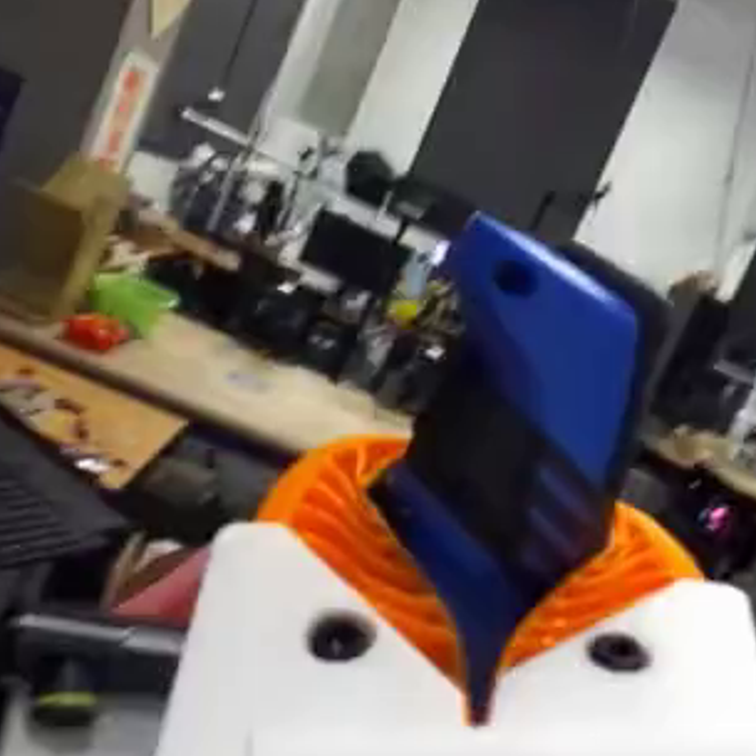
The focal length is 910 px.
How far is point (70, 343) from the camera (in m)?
2.194
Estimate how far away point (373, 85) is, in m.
5.933
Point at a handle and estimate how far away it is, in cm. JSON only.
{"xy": [524, 397], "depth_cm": 16.7}
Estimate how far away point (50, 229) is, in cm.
221.4
